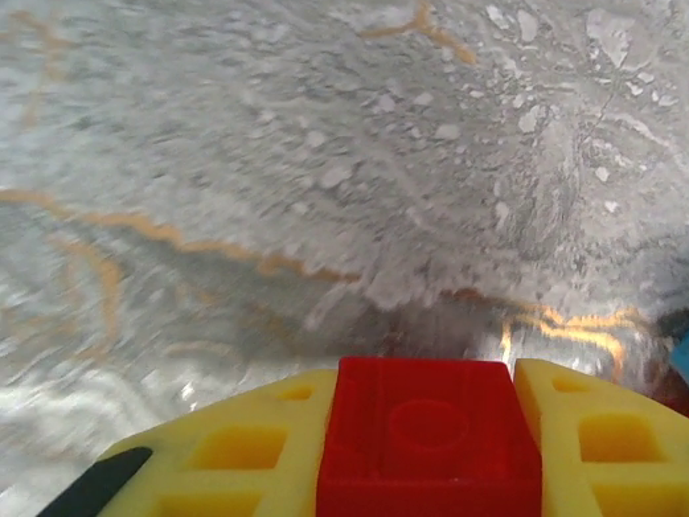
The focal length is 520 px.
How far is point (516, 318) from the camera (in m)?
0.107
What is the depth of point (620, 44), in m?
0.096
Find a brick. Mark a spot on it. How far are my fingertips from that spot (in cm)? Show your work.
Where the fingertips would meet: pixel (423, 395), depth ~ 9.3 cm
Brick: pixel (426, 446), depth ~ 7.1 cm
Ahead = object depth - fingertip depth = 7.1 - 9.3 = -2.2 cm
Right of the fingertips ~ 0.0 cm
Down from the fingertips ~ -0.1 cm
Total distance = sqrt(ahead**2 + right**2 + down**2) = sqrt((-2.2)**2 + 0.0**2 + (-0.1)**2) = 2.2 cm
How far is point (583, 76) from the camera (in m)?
0.097
